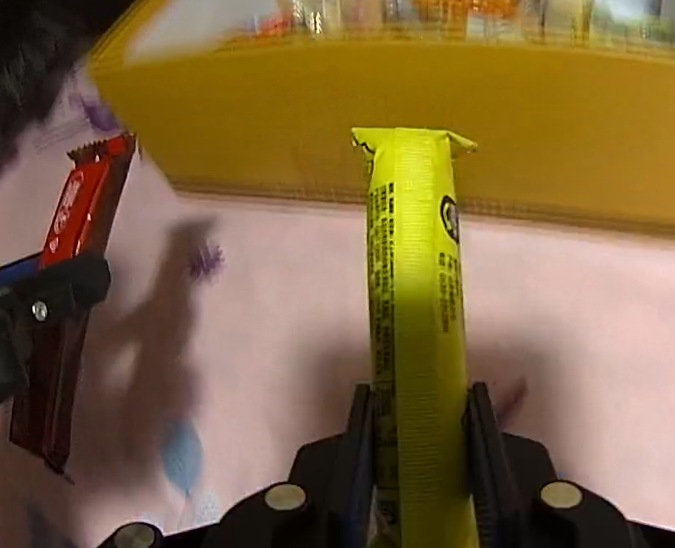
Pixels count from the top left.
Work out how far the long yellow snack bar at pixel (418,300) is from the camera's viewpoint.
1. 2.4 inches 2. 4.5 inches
2
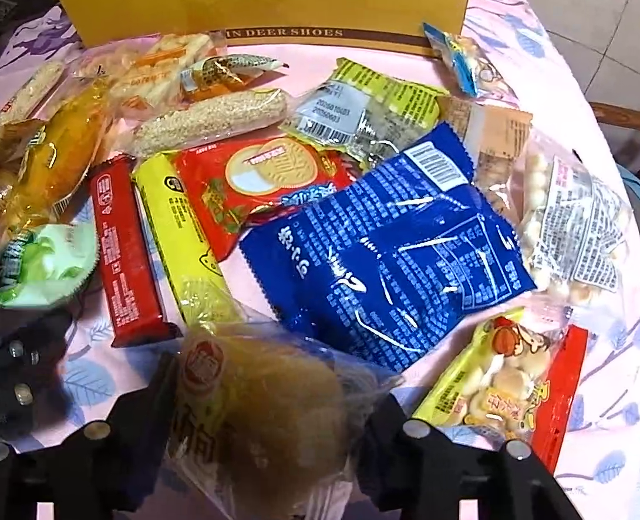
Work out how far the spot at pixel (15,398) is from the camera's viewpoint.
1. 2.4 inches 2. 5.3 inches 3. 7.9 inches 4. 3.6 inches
4
